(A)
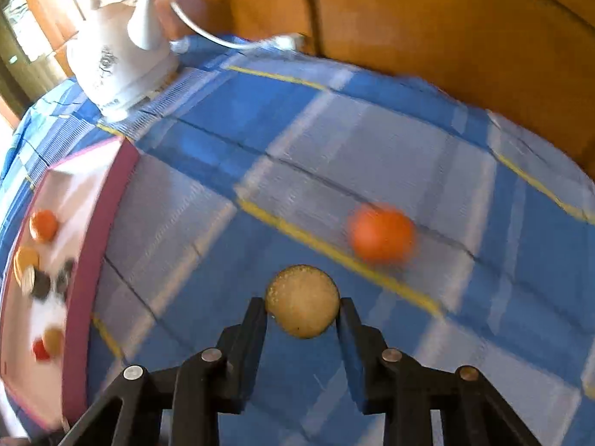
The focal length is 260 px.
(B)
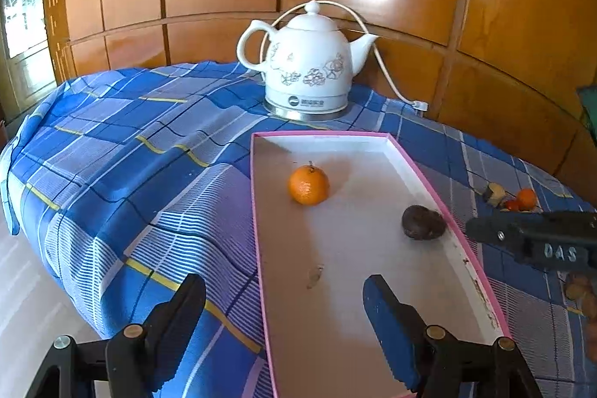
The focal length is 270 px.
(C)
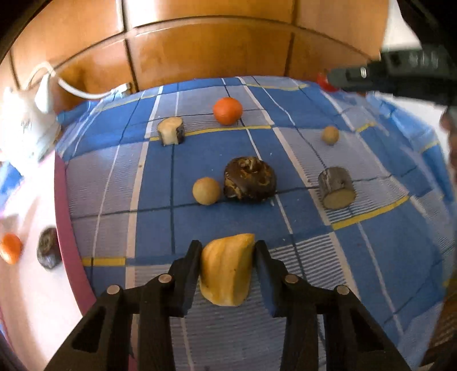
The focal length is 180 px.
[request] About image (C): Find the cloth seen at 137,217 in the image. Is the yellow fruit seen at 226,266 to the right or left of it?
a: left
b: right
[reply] b
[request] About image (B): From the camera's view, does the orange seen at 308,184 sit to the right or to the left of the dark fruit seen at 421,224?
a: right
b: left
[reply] b
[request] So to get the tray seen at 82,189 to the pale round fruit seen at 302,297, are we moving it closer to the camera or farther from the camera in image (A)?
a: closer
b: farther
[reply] a
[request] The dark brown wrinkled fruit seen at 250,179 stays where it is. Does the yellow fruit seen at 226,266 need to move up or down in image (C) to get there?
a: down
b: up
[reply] b
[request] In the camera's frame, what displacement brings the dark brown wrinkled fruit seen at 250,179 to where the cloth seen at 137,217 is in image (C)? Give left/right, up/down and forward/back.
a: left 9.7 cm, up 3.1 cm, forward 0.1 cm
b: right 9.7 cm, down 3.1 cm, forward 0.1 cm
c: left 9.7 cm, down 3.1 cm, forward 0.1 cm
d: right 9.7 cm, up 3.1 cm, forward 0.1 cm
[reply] c
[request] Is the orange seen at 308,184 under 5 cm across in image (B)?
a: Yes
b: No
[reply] a
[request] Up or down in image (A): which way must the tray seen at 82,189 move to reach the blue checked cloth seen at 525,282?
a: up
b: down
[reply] b
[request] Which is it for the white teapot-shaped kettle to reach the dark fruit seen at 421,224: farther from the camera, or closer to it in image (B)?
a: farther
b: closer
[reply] b
